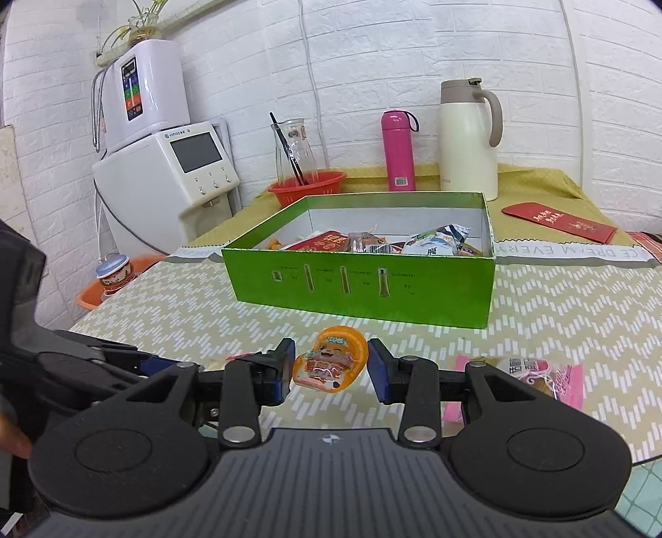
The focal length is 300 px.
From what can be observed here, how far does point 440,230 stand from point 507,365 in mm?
165

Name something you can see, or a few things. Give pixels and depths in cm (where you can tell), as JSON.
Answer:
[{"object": "pink-wrapped snack", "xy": [538, 374], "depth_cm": 14.4}, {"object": "pink bottle", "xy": [398, 151], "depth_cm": 63.0}, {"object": "red basket", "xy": [305, 188]}, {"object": "cream jug", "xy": [467, 140], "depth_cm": 53.2}, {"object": "orange jelly cup", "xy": [331, 362], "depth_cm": 13.5}, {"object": "red envelope", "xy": [558, 221], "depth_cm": 42.0}]

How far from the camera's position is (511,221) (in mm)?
459

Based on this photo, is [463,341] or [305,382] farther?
[463,341]

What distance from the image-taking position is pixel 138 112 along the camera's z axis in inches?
24.88

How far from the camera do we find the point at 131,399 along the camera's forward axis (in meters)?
0.063

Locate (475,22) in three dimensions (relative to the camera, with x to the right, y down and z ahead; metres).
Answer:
(0.330, -0.566, 0.479)

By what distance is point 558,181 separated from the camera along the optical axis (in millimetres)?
546

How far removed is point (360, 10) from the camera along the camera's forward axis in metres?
0.549

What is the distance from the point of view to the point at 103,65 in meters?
0.724

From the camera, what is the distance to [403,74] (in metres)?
0.605

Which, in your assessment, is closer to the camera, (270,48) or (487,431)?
(487,431)

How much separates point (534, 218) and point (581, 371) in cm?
36.9

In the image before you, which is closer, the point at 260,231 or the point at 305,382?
the point at 305,382

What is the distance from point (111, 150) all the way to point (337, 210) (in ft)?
2.577

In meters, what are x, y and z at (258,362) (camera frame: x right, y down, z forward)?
(-0.024, 0.030, 0.095)

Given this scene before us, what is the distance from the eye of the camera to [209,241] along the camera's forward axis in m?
0.610

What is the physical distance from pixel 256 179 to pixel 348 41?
47.3 cm
